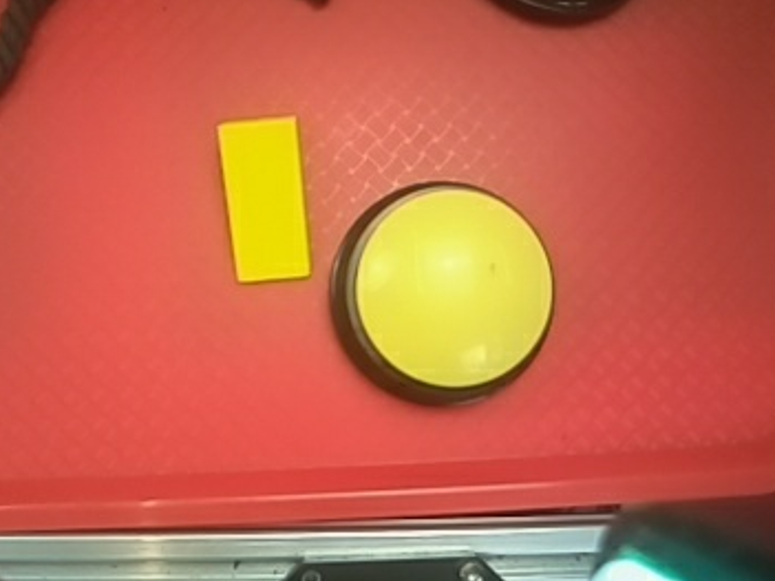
Which side of the yellow wedge located at x=263, y=199, left or right, should a spoon go if it must sit between the yellow wedge located at x=263, y=199 and the yellow button located at x=444, y=290 in the picture? right
Which way, leftward or rightward in the camera's view, must the yellow button located at x=444, y=290 be slid to knock into the yellow wedge located at x=263, y=199? leftward
